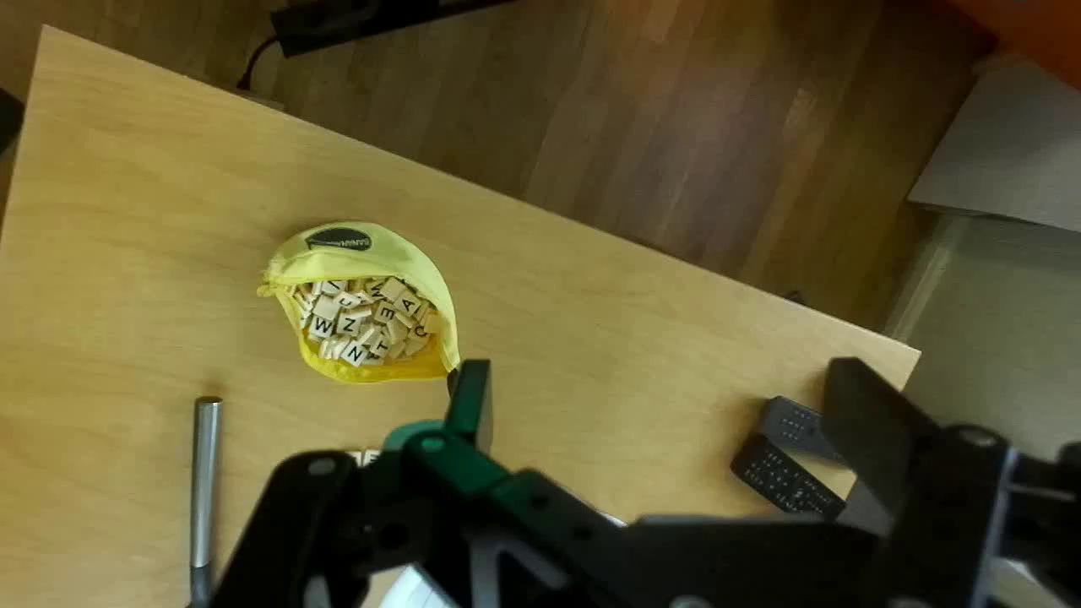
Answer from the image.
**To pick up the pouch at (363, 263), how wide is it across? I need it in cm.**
About 14.4 cm

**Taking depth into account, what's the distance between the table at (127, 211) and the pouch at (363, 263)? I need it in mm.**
About 194 mm

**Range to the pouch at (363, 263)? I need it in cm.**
About 50.6 cm

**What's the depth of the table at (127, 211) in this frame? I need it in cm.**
About 50.1 cm

